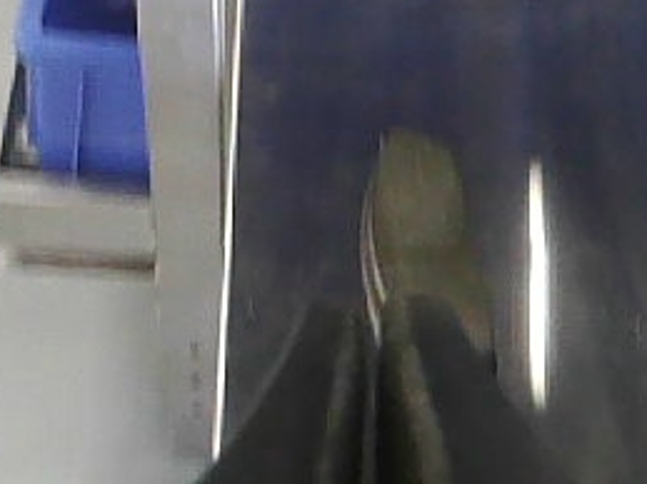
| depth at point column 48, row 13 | 87.4 centimeters |
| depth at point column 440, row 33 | 47.5 centimeters |
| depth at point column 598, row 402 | 38.5 centimeters |
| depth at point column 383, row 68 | 46.2 centimeters |
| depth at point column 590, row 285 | 41.0 centimeters |
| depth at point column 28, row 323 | 129.1 centimeters |
